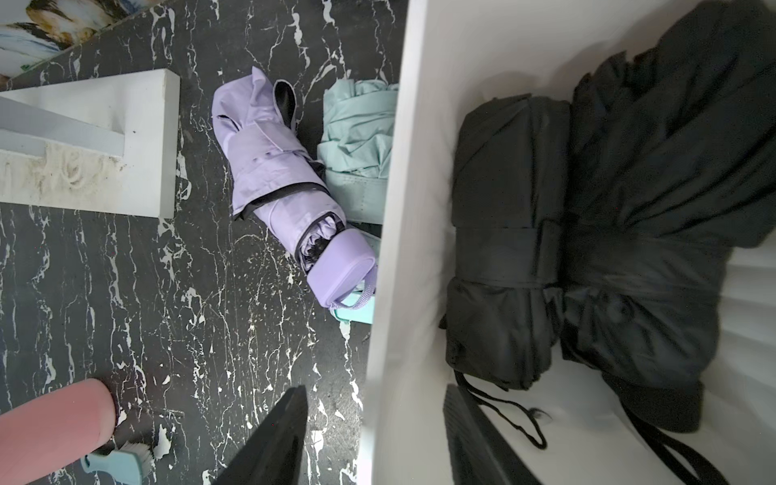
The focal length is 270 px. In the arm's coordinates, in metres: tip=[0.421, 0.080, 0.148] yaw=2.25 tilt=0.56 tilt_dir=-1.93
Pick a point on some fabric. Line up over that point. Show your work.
Fabric: pixel (510, 167)
Spot straight below the gripper: (428, 314)
Error right in the image ≈ 0.051 m
Error up in the image ≈ 0.092 m
Image right, in the arm's axes = (cos(yaw), sin(yaw)) = (cos(2.25), sin(2.25)) = (-0.628, 0.778)
Image up, in the arm's axes = (-sin(yaw), cos(yaw)) = (-0.778, -0.628)
Move = error right × image right + error up × image up = 0.051 × (-0.628, 0.778) + 0.092 × (-0.778, -0.628) = (-0.104, -0.018) m
Target = tip + move = (0.421, 0.080) + (-0.104, -0.018) = (0.317, 0.062) m
Length of the move = √((-0.104)² + (-0.018)²) = 0.106 m
Lined up before the move (within 0.02 m)? 0.106 ≥ 0.02, so no
